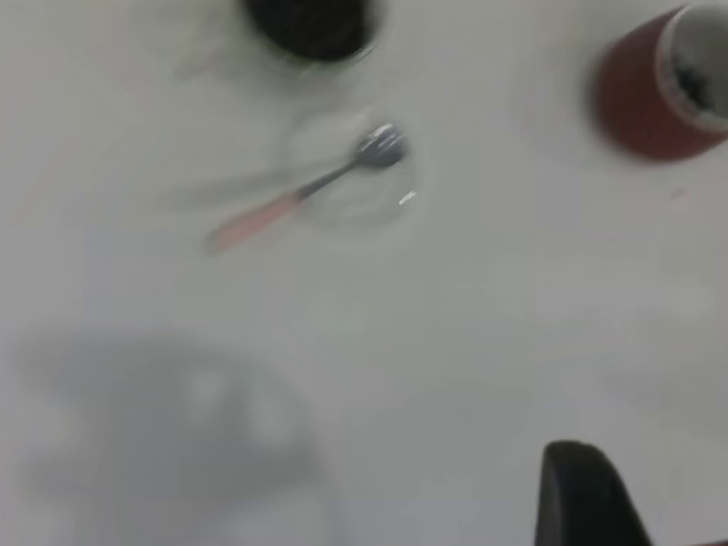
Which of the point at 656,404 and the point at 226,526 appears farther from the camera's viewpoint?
the point at 656,404

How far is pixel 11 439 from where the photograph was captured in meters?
0.502

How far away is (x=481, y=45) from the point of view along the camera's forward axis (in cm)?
58.9

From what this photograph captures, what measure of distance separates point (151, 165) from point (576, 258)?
0.936ft

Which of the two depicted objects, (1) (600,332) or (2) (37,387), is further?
(1) (600,332)

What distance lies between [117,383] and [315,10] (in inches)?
9.85

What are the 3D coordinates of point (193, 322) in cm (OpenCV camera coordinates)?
(-10.5, 3.0, 53.0)

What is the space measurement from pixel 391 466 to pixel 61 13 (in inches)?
13.55

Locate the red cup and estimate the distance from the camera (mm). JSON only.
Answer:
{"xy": [672, 83], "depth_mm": 514}

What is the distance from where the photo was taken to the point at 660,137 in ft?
1.803

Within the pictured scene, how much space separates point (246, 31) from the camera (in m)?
0.511

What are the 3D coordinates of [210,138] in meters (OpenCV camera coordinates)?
(-0.095, -0.084, 0.544)

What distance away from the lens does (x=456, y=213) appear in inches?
22.57

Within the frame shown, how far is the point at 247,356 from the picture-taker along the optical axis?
0.535 m

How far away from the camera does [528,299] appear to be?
1.898 ft

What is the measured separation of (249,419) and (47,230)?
0.165 meters

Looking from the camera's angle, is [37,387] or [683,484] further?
[683,484]

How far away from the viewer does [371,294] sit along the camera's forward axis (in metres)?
0.556
